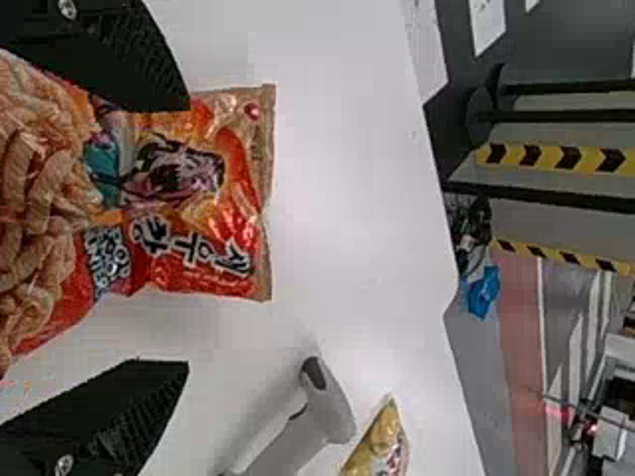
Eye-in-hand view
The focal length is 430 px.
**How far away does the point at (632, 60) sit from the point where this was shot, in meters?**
5.154 m or so.

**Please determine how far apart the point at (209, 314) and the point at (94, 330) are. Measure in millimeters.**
Roughly 94 mm in a straight line.

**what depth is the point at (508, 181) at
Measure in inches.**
About 91.8 in.

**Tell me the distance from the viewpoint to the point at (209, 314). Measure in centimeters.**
Close to 38.8 cm.

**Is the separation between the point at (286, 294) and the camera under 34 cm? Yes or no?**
no

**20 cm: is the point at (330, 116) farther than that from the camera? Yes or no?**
yes

